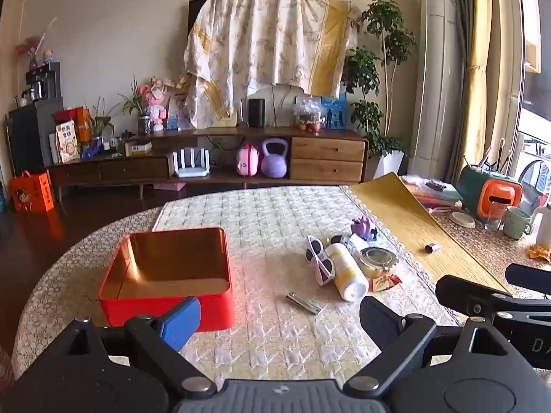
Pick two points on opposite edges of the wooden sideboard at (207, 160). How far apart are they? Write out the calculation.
Actual size ≈ 36.9 cm
Edge pixels: (205, 129), (209, 183)
Size in the image = √((209 - 205)² + (183 - 129)²) = 54 px
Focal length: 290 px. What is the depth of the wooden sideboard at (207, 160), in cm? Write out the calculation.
Distance from the camera = focal length · actual size / size in the image = 290 · 36.9 / 54 = 198.2 cm
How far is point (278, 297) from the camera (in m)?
0.426
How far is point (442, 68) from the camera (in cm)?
143.9
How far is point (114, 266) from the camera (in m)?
0.384
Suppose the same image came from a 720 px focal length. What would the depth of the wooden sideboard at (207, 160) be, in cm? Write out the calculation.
Distance from the camera = focal length · actual size / size in the image = 720 · 36.9 / 54 = 492.0 cm
